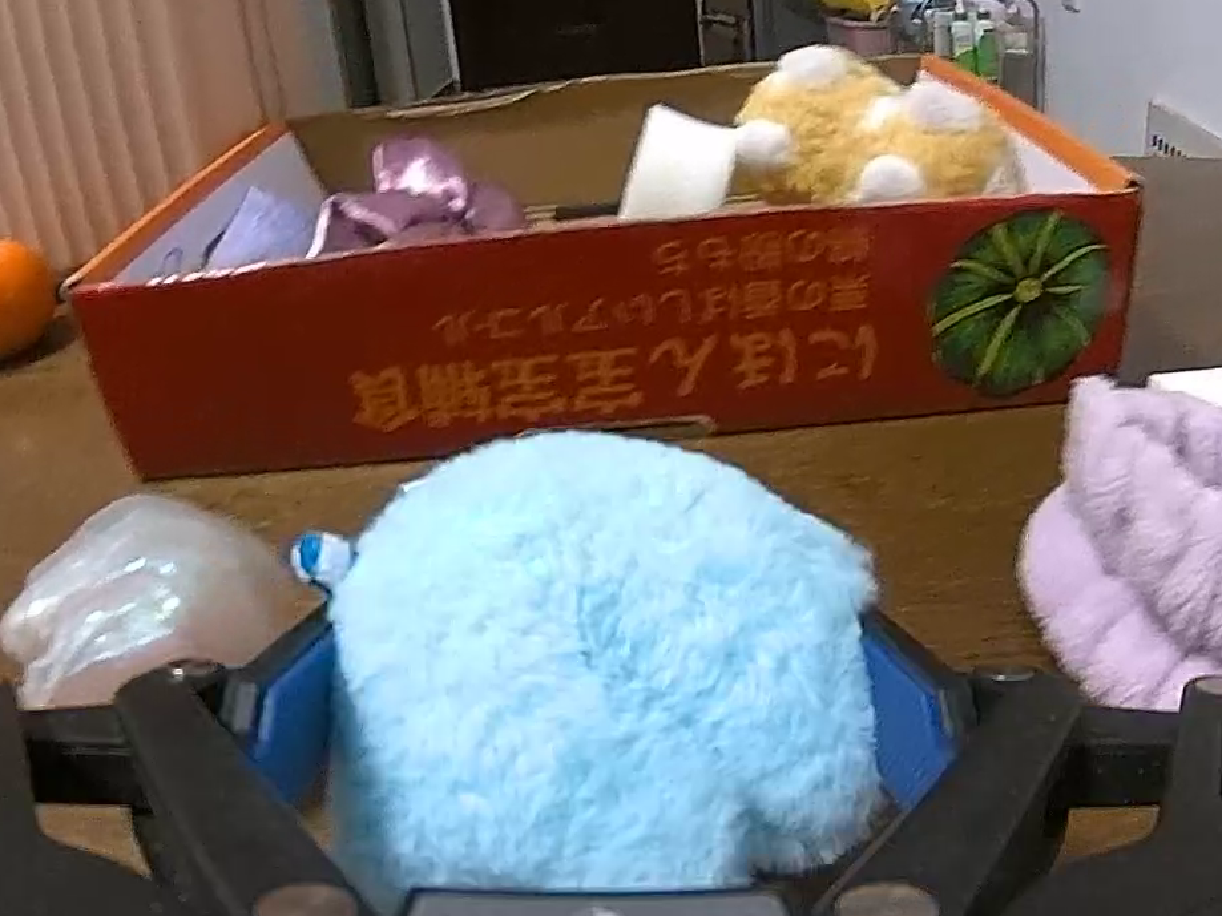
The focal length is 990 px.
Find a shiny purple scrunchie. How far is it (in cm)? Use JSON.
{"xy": [414, 200], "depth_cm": 32.0}
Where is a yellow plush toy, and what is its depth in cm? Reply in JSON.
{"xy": [866, 133], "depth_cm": 28.8}
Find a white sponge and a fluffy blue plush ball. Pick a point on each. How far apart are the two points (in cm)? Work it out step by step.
White sponge: at (686, 160), depth ~ 30.6 cm
Fluffy blue plush ball: at (600, 652), depth ~ 11.5 cm
Offset across the image ~ 10.6 cm
Depth offset = 30.6 - 11.5 = 19.1 cm
Straight-line distance = sqrt(offset across the image**2 + depth offset**2) = sqrt(10.6**2 + 19.1**2) = 21.8 cm
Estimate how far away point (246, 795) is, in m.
0.071
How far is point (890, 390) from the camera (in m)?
0.281
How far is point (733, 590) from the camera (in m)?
0.121
